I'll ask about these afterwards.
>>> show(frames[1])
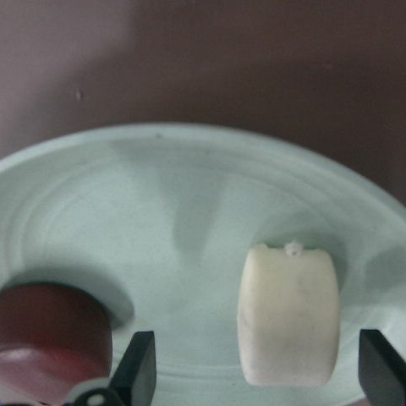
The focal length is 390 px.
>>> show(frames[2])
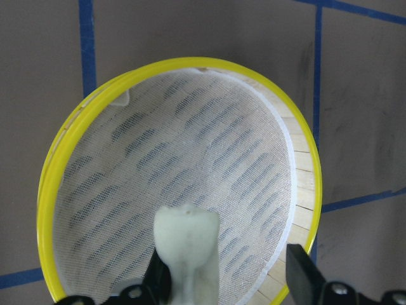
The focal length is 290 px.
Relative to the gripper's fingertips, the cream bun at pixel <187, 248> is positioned 20 mm left, 17 mm up and 23 mm back.
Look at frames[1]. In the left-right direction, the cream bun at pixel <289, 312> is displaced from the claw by 10 mm right.
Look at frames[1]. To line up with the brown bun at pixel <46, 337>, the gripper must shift left.
